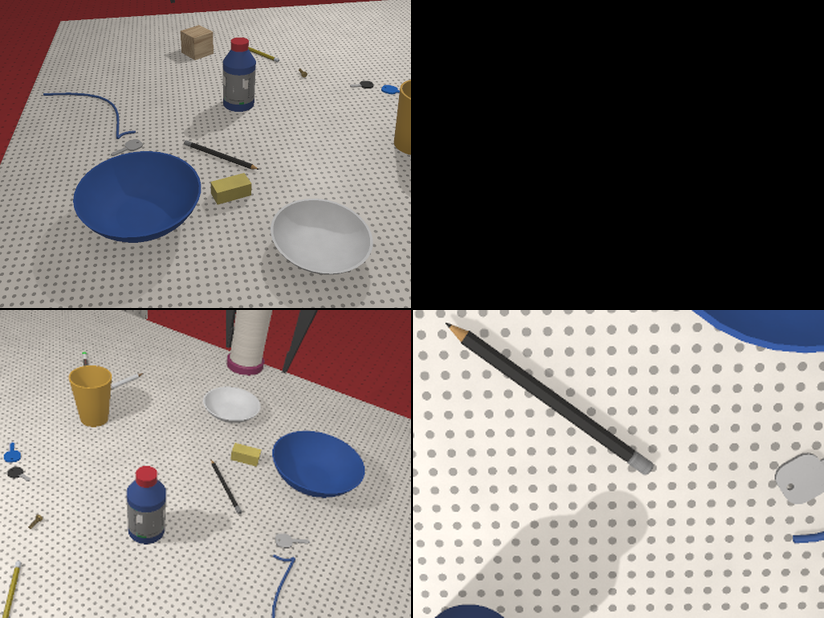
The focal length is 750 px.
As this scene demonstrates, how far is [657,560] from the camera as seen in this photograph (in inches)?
17.00

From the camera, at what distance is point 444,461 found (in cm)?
40.3

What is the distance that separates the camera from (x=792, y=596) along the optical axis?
0.45 metres

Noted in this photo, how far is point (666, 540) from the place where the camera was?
0.43 metres

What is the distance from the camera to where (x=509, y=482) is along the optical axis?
0.41 meters
